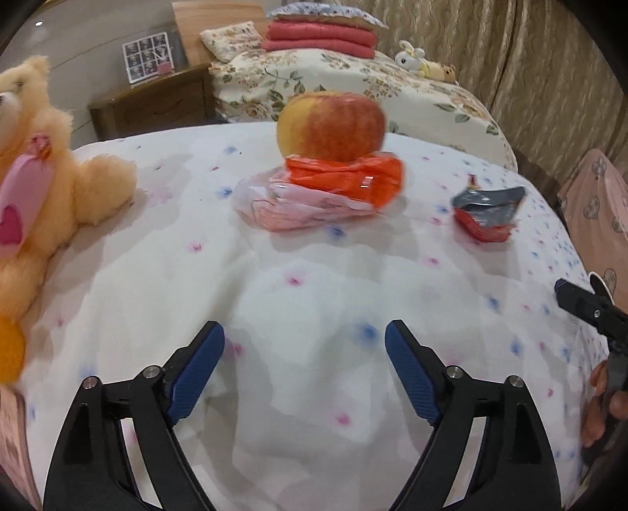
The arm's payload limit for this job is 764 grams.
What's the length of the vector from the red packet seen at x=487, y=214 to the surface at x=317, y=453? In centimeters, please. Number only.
18.9
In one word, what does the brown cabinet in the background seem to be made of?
Wood
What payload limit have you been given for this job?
My payload limit is 764 grams.
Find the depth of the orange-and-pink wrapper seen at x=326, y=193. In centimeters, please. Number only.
14.4
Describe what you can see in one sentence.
An apple and some shiny wrappers sit on a white cloth with pink and blue spots, with a teddy bear at the left and a bed with a floral cover behind.
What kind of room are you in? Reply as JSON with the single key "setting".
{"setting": "bedroom"}
